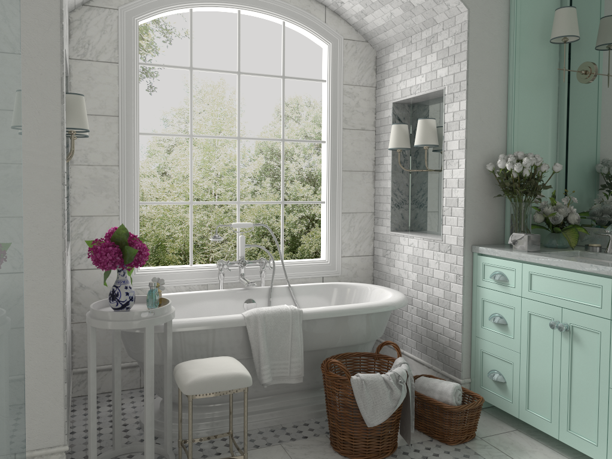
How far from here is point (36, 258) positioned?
2.62m

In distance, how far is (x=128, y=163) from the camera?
12.8ft

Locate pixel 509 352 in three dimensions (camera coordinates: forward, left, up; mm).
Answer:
(3355, -1289, -923)

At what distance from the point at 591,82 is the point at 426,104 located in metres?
1.20

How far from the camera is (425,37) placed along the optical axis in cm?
402

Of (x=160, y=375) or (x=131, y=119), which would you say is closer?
(x=160, y=375)

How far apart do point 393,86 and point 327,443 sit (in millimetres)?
2805

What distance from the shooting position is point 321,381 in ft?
11.7

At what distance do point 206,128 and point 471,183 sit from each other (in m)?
6.40

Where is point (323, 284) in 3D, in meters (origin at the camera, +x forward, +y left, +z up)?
(4.26, -0.14, -0.62)

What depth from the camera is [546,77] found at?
3.80m

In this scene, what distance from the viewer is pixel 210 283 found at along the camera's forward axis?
4182 mm

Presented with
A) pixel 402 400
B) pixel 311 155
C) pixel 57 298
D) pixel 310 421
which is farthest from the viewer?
pixel 311 155

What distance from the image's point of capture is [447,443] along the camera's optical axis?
10.4 ft

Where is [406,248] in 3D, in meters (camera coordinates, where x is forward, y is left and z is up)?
(4.28, -0.81, -0.33)

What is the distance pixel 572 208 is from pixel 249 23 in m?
7.34

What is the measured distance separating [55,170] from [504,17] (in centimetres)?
306

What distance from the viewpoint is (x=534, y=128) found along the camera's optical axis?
377 centimetres

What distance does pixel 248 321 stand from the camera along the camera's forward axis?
315 cm

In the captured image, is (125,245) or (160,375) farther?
(160,375)

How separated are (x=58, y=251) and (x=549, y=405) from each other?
112 inches

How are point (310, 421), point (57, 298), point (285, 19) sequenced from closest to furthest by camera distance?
point (57, 298) < point (310, 421) < point (285, 19)

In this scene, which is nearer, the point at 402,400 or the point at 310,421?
the point at 402,400
